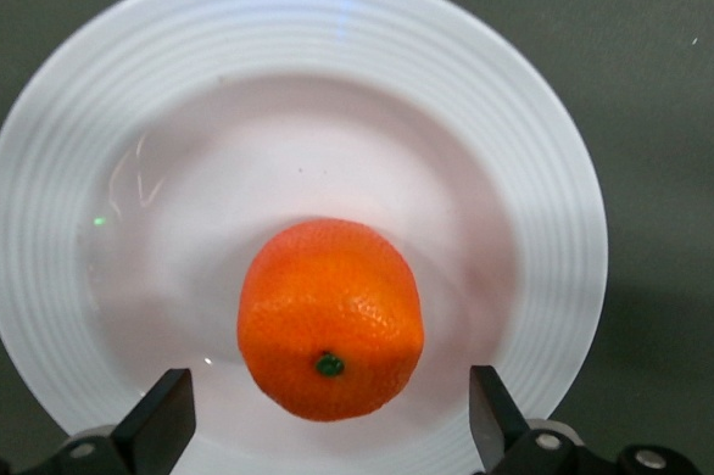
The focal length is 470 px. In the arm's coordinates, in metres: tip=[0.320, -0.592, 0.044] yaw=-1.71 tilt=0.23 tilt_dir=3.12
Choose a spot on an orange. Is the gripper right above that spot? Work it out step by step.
Orange: at (332, 317)
Spot straight below the gripper: (333, 398)
Gap right in the picture: about 0.001 m
Gap up in the picture: about 0.037 m
Picture right, in the arm's axes = (cos(yaw), sin(yaw)) = (cos(-1.71), sin(-1.71)) = (-0.139, -0.990)
Picture up, in the arm's axes = (-sin(yaw), cos(yaw)) = (0.990, -0.139)
Move = gap right * picture right + gap up * picture up = 0.001 * (-0.139, -0.990) + 0.037 * (0.990, -0.139) = (0.036, -0.006) m
New position = tip + move = (0.320, -0.592) + (0.036, -0.006) = (0.356, -0.598) m
Length of the move = sqrt(0.036^2 + (-0.006)^2) = 0.036 m
Lined up (within 0.02 m)? 0.036 >= 0.02, so no
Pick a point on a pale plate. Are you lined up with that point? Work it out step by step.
Pale plate: at (43, 228)
Spot straight below the gripper: (333, 398)
Gap right in the picture: about -0.098 m
Gap up in the picture: about 0.059 m
Picture right, in the arm's axes = (cos(yaw), sin(yaw)) = (cos(-1.71), sin(-1.71)) = (-0.139, -0.990)
Picture up, in the arm's axes = (-sin(yaw), cos(yaw)) = (0.990, -0.139)
Move = gap right * picture right + gap up * picture up = -0.098 * (-0.139, -0.990) + 0.059 * (0.990, -0.139) = (0.072, 0.089) m
New position = tip + move = (0.320, -0.592) + (0.072, 0.089) = (0.392, -0.503) m
Length of the move = sqrt(0.072^2 + 0.089^2) = 0.114 m
Lined up (within 0.02 m)? 0.114 >= 0.02, so no
